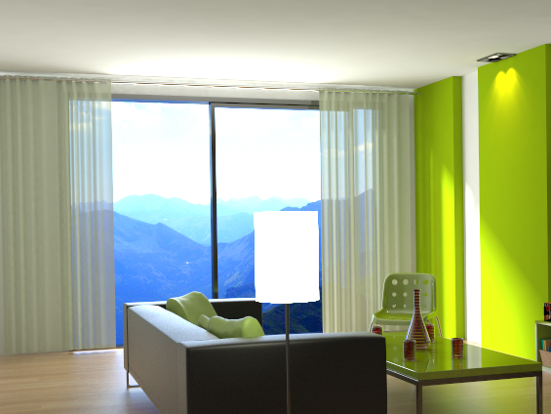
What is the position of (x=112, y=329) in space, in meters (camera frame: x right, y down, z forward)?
(-1.56, 1.17, 8.34)

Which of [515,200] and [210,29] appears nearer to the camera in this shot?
[210,29]

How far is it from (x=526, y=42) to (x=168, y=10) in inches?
117

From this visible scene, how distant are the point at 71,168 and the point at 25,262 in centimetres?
97

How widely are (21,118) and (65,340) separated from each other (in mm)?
2110

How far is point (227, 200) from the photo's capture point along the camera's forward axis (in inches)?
595

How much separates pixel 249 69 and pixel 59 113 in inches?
72.5

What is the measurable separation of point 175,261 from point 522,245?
334 inches

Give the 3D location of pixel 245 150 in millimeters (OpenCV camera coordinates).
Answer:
(-521, -974, 15148)

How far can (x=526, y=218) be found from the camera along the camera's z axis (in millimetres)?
7331

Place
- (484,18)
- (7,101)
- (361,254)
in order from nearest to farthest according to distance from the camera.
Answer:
(484,18) → (7,101) → (361,254)

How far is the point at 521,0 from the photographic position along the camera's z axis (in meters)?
5.67

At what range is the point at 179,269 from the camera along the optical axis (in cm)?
1493

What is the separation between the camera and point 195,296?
20.6 feet

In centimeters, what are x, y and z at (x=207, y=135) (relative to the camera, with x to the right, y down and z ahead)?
(-117, -124, 1508)

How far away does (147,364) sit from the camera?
17.2 ft

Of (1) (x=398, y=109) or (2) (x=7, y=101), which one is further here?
(1) (x=398, y=109)

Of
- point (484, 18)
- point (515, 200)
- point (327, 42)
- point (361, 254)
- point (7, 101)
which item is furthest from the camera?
point (361, 254)

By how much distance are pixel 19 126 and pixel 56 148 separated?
376mm

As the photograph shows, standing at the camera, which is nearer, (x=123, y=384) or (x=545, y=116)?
(x=123, y=384)

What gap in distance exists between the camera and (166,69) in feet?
26.7

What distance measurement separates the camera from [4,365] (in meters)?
7.57

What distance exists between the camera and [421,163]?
30.4 ft
